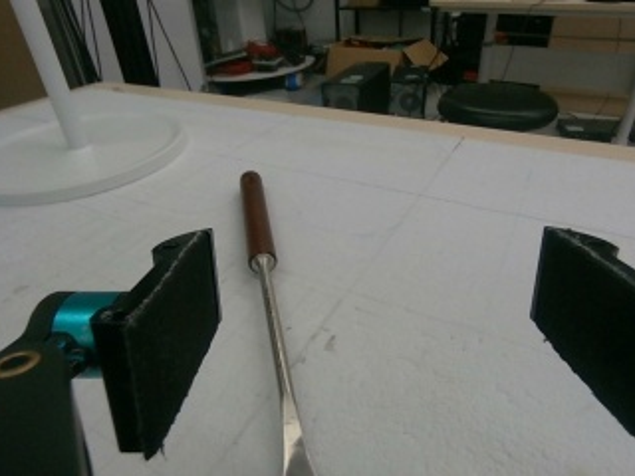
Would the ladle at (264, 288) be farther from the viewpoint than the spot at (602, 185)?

no

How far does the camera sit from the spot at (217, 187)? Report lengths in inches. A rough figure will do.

The distance from the camera to the spot at (217, 187) is 15 in.

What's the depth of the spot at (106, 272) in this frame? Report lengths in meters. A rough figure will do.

The distance between the lens and the spot at (106, 272) is 0.28 m.

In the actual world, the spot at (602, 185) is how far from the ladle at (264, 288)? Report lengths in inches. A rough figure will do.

The segment joining the spot at (602, 185) and the ladle at (264, 288) has a length of 11 in.

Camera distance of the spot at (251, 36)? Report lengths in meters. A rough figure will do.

The distance between the lens and the spot at (251, 36) is 3.13 m.

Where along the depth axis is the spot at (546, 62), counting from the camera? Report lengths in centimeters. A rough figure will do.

In camera coordinates, the spot at (546, 62) has a depth of 175 cm.

